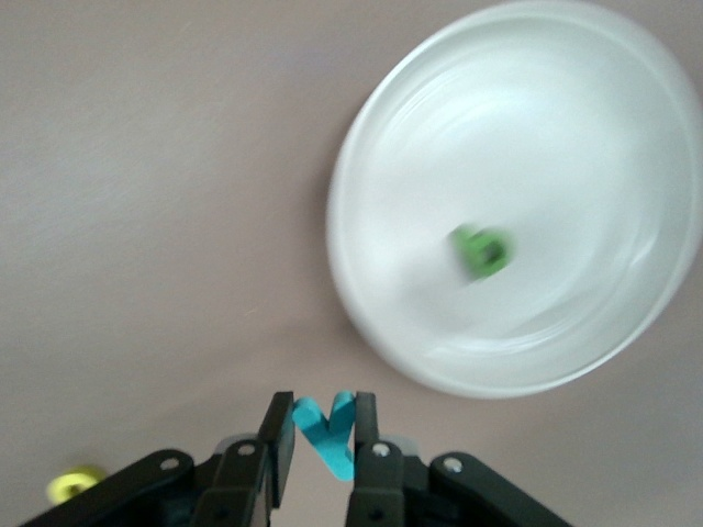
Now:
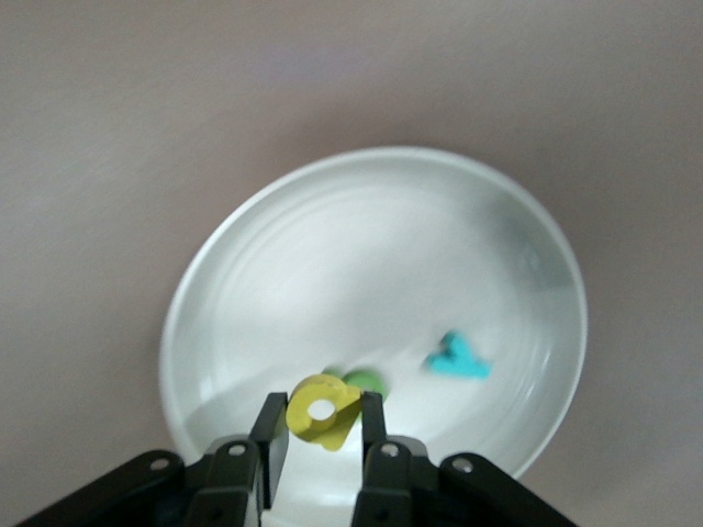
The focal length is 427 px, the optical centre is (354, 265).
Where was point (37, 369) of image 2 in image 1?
[206, 206]
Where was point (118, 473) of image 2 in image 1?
on the gripper
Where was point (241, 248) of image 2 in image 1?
[402, 98]
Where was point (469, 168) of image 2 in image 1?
[612, 32]
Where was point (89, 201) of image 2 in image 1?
[272, 52]
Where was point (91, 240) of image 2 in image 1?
[269, 89]
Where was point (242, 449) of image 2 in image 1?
on the gripper
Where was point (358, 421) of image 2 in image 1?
[480, 282]
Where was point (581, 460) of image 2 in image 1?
[675, 354]
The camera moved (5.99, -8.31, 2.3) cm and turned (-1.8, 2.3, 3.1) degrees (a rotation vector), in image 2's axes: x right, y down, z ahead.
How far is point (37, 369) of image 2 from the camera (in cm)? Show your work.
Same point in image 1: (206, 206)
Lens distortion: small
With the camera's turn undone = (206, 206) rotated by (1.8, -2.3, -3.1) degrees = (182, 200)
Shift in y = 200 - 369 = -169 px
Pixels from centre = 200 - 265 = -65 px
Depth = (focal length * move down - pixels from centre * move ahead) / shift = (427 * (-8.31) - (-65) * 2.3) / (-169) = (-3548.37 - (-149.5)) / (-169) = -3398.87 / (-169) = 20.1 cm
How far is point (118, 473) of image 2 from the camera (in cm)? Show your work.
Same point in image 1: it moves with the camera, so can't triangulate
Depth ≈ 10.7 cm
